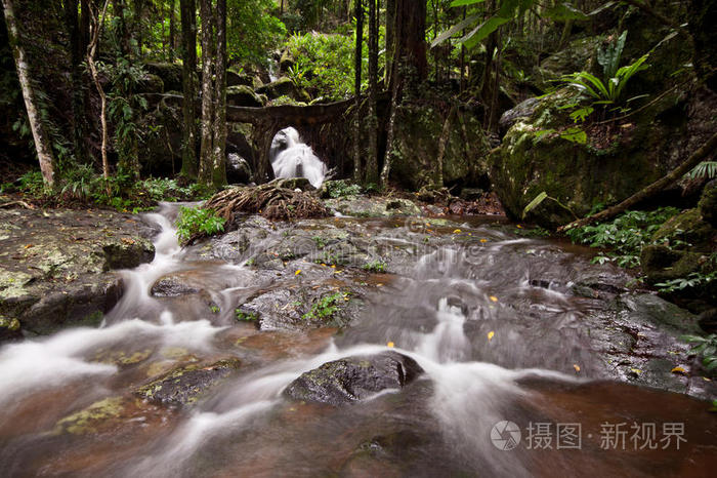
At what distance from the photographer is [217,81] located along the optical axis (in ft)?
29.7

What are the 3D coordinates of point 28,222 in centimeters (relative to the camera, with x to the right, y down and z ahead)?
(-521, -27, 527)

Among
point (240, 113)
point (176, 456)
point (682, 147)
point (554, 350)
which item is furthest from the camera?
point (240, 113)

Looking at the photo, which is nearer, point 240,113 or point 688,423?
point 688,423

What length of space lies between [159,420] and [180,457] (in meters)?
0.41

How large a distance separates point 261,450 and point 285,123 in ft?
40.5

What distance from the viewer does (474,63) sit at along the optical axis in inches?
512

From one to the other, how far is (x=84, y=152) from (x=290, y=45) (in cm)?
1315

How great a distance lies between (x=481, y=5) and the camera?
38.3 feet

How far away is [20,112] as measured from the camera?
7.70 meters

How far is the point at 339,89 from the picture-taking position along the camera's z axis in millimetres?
15406

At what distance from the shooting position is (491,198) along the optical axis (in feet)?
35.7

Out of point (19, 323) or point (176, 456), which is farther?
point (19, 323)

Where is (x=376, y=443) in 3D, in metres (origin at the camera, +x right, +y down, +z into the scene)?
(0.12, 1.37, 2.23)

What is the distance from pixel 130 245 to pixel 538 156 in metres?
7.35

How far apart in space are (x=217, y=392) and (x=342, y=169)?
1181cm

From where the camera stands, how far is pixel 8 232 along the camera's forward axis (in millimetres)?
4742

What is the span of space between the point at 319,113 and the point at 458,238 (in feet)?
29.1

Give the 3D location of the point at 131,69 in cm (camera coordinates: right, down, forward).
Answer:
(-458, -342, 674)

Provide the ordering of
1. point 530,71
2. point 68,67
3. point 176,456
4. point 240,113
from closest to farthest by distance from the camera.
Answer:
point 176,456 < point 68,67 < point 240,113 < point 530,71

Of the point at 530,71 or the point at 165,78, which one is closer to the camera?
the point at 165,78

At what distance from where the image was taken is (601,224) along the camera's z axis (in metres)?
5.28

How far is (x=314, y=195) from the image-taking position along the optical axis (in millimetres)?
10742
